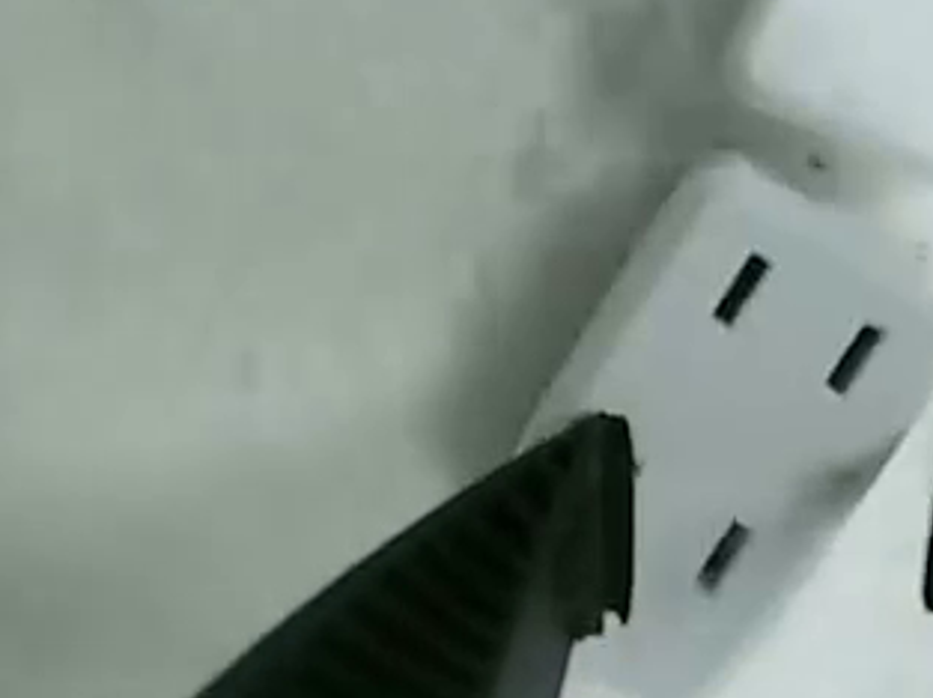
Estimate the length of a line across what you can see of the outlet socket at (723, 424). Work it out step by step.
Actual size ≈ 3.2 cm
Endpoints: (586, 333), (849, 508)
Apparent size = √((849 - 586)² + (508 - 333)²) = 316 px
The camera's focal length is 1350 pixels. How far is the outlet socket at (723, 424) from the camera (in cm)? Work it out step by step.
Distance from the camera = focal length × actual size / apparent size = 1350 × 3.2 / 316 = 13.7 cm
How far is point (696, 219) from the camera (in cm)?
13.5
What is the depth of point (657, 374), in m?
0.137
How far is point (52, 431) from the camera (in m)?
0.151
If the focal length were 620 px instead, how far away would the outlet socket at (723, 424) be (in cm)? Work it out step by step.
Distance from the camera = focal length × actual size / apparent size = 620 × 3.2 / 316 = 6.3 cm
